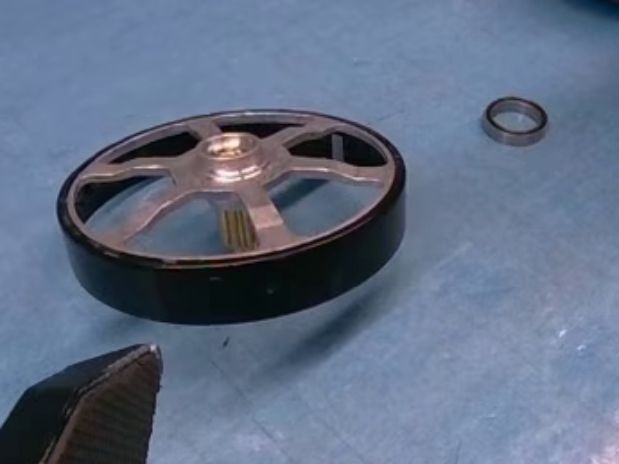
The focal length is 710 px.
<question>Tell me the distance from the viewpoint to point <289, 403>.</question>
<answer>16 centimeters</answer>
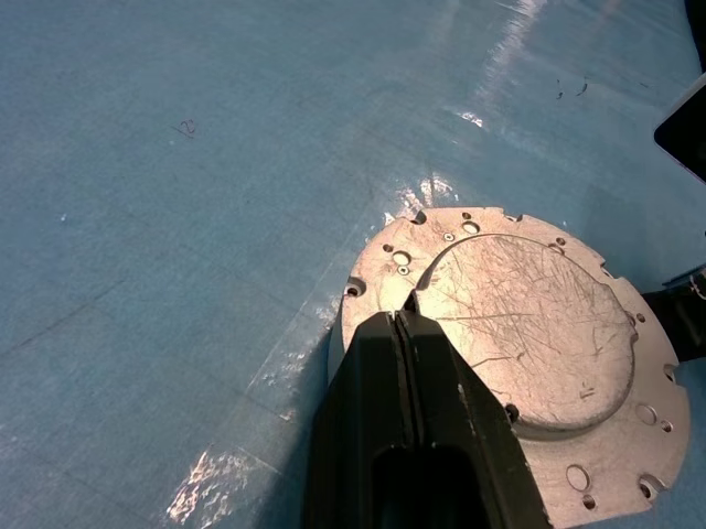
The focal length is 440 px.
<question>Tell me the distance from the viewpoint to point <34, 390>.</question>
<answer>11 centimeters</answer>
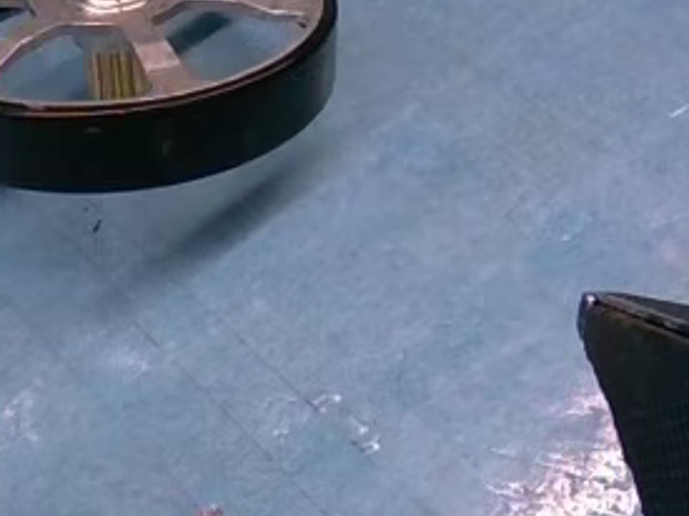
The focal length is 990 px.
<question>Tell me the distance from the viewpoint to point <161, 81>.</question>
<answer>17 centimeters</answer>
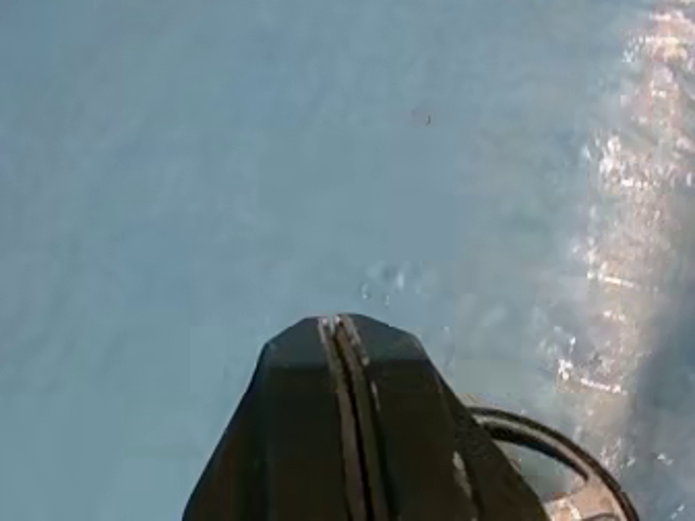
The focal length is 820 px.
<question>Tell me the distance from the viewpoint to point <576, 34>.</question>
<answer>31 centimeters</answer>
